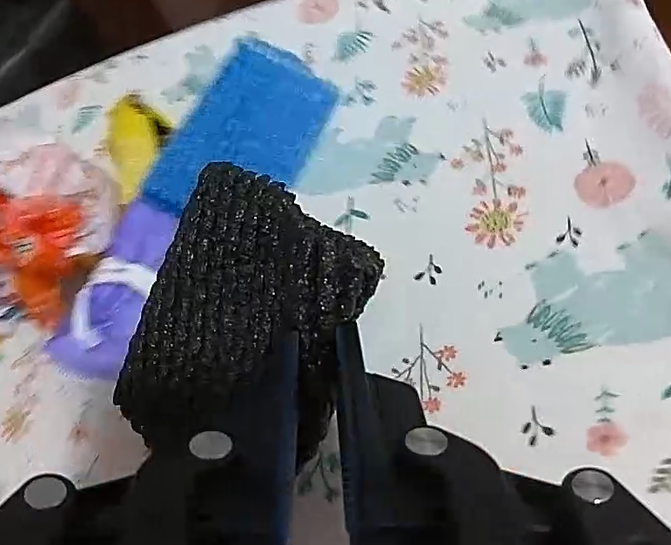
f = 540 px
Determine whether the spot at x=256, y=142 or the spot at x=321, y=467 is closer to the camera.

Going with the spot at x=321, y=467.

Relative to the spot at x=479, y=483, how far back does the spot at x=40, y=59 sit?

By about 90.8 cm.

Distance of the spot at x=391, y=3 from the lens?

Depth: 25.8 cm.

